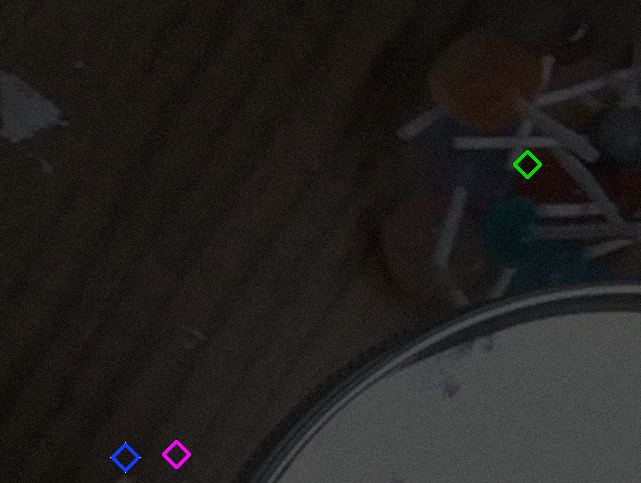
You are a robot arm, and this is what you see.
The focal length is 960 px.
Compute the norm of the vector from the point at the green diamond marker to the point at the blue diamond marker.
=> ~10.5 centimetres
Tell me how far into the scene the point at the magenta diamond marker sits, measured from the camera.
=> ~19.6 centimetres
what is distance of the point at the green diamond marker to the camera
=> ~21.4 centimetres
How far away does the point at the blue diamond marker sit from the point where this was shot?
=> ~19.1 centimetres
